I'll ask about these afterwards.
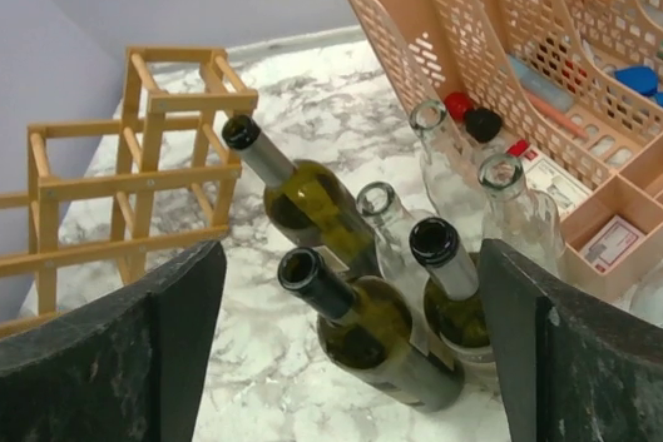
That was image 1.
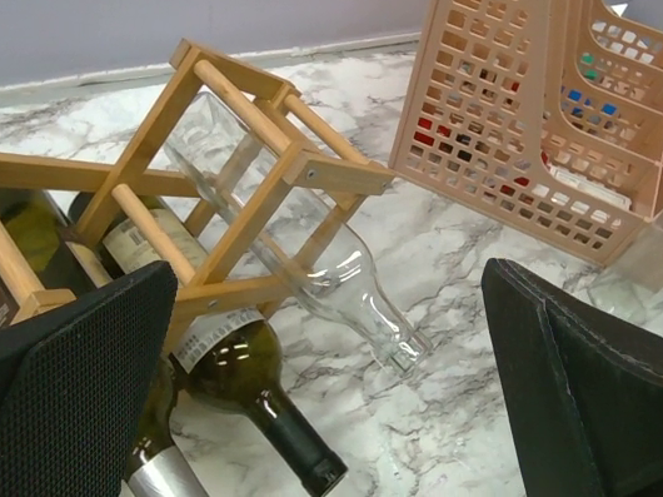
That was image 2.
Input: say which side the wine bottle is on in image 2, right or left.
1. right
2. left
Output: 2
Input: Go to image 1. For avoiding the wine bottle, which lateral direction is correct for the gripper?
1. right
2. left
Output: 2
